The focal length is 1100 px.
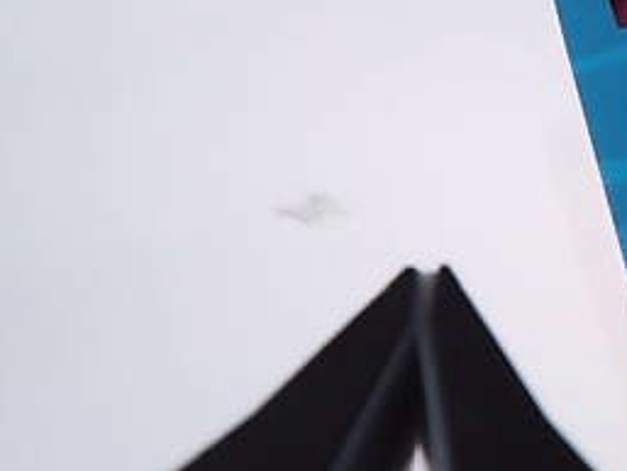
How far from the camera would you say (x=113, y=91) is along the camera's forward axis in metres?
0.387

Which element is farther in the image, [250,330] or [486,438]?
[250,330]

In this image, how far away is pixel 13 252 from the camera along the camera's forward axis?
1.138ft

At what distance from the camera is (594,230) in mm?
286

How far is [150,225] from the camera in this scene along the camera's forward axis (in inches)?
13.36

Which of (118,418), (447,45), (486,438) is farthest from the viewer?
(447,45)

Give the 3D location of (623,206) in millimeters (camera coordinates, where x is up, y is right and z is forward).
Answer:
(6, 62, 218)

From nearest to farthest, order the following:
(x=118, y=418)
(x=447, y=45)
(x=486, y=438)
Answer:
(x=486, y=438), (x=118, y=418), (x=447, y=45)

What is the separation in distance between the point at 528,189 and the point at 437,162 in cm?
3.1

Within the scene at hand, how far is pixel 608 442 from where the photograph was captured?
0.780 ft

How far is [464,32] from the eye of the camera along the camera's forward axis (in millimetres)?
360

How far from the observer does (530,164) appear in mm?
312

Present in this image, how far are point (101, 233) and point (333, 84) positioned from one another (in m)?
0.085

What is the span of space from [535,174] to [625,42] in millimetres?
73

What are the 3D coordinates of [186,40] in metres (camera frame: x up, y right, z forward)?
(0.069, -0.044, 0.395)

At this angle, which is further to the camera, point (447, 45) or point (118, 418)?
point (447, 45)

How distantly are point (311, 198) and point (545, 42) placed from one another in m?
0.093

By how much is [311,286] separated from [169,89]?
110 mm

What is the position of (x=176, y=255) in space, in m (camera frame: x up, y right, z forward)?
(-0.005, -0.038, 0.327)

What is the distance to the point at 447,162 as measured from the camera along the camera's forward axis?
0.322 metres

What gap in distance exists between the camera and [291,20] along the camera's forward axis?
1.272 feet

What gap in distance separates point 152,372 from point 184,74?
4.89 inches
